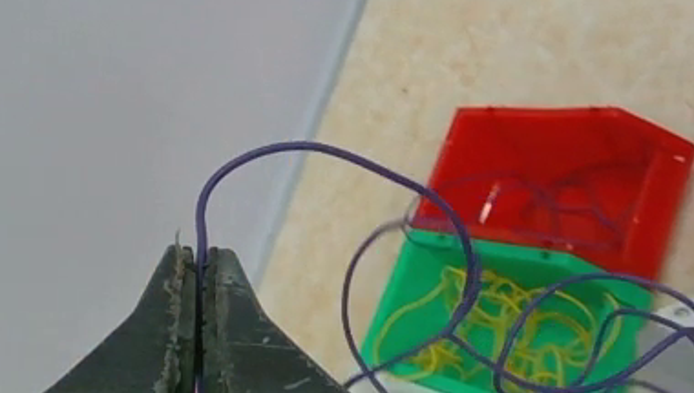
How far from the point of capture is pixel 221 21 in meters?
0.861

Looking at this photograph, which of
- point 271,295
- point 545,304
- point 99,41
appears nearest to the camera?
point 545,304

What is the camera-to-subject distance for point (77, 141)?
72.6 centimetres

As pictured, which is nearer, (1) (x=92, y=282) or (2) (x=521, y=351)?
(2) (x=521, y=351)

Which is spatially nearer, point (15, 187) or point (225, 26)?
point (15, 187)

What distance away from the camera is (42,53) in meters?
0.694

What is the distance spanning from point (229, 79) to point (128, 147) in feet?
0.513

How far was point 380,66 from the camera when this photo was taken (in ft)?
3.041

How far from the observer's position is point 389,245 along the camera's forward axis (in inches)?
31.32

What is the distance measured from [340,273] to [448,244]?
181 millimetres

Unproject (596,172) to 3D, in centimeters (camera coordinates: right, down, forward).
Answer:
(20.1, -2.1, 70.0)

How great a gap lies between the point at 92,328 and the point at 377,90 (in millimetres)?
408

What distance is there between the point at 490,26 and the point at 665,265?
32.9cm

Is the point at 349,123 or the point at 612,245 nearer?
the point at 612,245

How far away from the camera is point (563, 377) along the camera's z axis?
0.606m

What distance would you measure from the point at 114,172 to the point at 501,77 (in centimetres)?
39.5

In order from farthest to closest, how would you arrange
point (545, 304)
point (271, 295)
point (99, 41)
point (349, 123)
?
point (349, 123) > point (271, 295) > point (99, 41) > point (545, 304)

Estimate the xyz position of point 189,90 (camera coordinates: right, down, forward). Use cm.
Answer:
(-17.1, -11.4, 83.0)

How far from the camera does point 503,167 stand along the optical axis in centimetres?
74.5

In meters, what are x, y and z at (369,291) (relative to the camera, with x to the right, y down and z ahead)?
(0.018, 0.091, 0.783)

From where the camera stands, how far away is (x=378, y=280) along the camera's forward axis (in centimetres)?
78.2

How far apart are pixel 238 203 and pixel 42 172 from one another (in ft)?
0.807

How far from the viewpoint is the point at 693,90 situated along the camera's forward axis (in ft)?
2.278
